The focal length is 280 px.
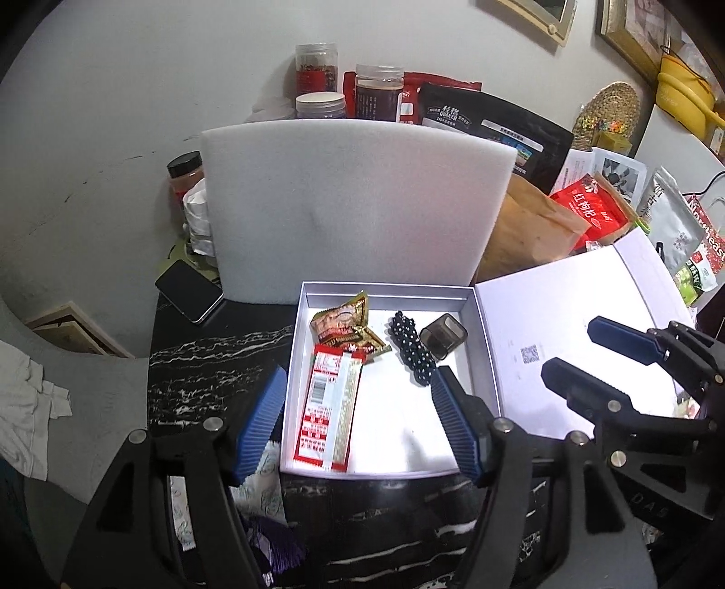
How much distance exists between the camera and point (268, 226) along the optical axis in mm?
357

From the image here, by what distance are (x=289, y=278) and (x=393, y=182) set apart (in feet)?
0.690

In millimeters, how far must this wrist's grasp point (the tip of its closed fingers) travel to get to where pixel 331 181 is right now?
244

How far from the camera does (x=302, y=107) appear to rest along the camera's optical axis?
0.306 metres

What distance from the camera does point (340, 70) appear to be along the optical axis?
1.143 ft

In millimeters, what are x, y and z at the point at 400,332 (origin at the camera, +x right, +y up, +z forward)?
(62, -56, 397)

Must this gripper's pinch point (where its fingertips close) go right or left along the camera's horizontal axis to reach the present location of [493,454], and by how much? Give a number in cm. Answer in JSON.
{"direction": "right", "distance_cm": 4.1}

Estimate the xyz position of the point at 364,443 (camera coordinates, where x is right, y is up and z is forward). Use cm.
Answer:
(1.0, -19.0, 31.9)

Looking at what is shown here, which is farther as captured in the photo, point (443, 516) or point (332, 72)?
point (332, 72)

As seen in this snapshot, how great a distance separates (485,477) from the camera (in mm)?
62

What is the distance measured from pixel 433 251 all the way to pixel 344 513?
0.362 m

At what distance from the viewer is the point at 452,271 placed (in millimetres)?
382

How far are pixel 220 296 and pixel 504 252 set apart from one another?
476mm

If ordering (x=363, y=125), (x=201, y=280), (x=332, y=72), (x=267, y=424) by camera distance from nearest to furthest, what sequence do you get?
1. (x=267, y=424)
2. (x=363, y=125)
3. (x=332, y=72)
4. (x=201, y=280)

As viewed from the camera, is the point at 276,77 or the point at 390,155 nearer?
the point at 390,155

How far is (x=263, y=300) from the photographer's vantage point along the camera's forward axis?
0.448m

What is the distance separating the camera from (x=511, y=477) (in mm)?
53

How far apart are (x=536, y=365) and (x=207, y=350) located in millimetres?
471

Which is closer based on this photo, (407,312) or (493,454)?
(493,454)

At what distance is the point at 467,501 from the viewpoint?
10.78 inches

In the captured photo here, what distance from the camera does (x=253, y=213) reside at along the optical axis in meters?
0.344

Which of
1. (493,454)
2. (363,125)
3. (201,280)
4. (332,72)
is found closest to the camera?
(493,454)

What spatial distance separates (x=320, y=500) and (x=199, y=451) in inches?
12.05

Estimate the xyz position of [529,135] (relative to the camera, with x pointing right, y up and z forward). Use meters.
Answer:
(0.235, 0.216, 0.282)

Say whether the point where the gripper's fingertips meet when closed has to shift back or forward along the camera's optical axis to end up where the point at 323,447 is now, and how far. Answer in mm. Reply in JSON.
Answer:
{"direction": "forward", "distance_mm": 169}

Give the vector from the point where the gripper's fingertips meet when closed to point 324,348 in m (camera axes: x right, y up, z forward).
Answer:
(-0.043, -0.036, 0.229)

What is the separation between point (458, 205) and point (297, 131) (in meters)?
0.206
